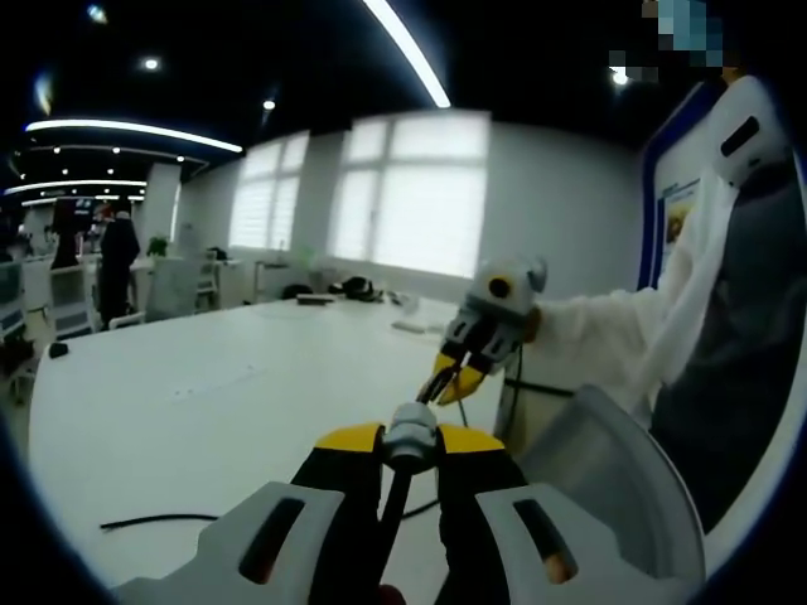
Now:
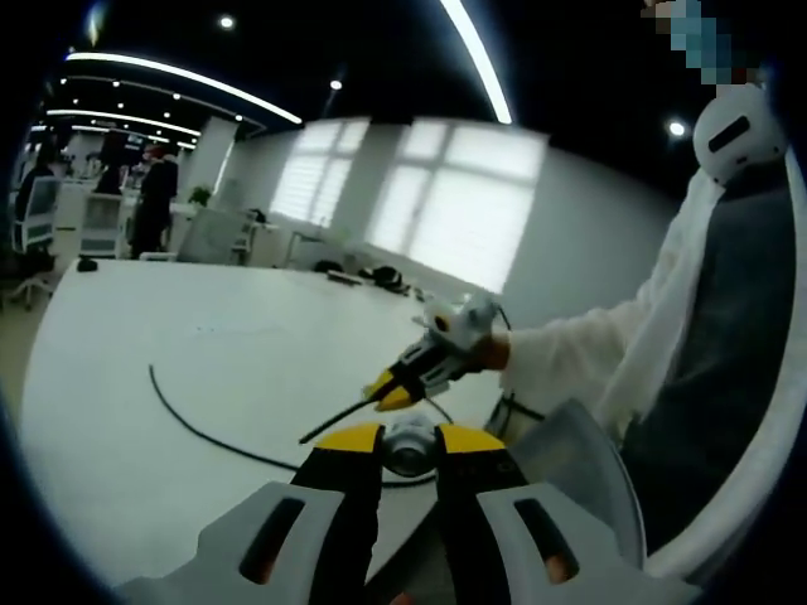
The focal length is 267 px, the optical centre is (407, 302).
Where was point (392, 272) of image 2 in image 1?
[362, 281]
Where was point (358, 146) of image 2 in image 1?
[302, 162]
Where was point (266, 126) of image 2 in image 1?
[208, 162]
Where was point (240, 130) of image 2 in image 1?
[184, 171]
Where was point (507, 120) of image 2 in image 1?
[446, 104]
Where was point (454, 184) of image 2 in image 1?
[405, 179]
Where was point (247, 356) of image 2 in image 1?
[234, 410]
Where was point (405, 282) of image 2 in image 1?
[376, 289]
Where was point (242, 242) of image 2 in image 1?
[208, 284]
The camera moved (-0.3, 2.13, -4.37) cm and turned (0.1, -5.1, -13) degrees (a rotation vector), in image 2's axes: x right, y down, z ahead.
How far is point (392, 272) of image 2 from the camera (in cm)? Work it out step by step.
Match in image 1: (362, 281)
Lens distortion: small
Without the rotation = (362, 281) rotated by (-0.1, 5.1, 13) degrees = (392, 275)
Parallax in y = 275 - 272 = 3 px, too small to triangulate
Depth ≈ 173.9 cm
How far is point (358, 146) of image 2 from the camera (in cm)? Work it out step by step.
Match in image 1: (302, 162)
Lens distortion: too large to triangulate
Depth ≈ 302.8 cm
